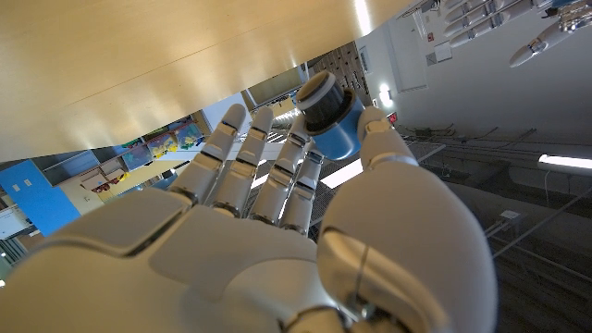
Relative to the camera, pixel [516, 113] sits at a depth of 2.9 m.
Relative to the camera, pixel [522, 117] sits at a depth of 2.9 m.
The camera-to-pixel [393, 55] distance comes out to 4.1 m.
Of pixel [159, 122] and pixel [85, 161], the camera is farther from pixel [85, 161].
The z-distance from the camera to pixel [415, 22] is 3.5 m.
